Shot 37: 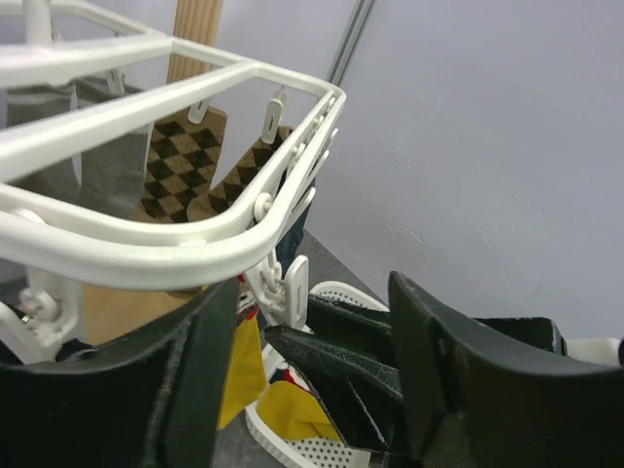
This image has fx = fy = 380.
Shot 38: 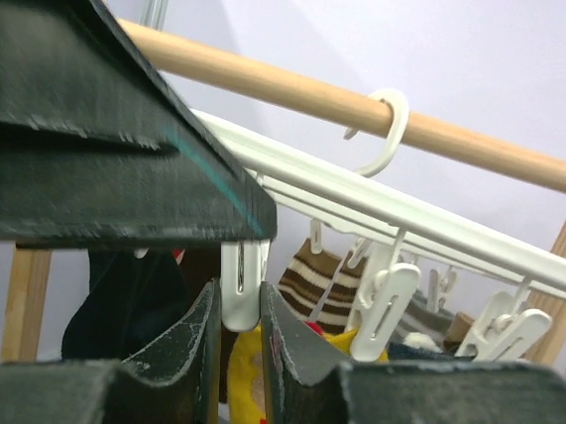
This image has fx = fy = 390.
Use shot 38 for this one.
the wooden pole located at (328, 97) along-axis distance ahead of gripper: 21.3 cm
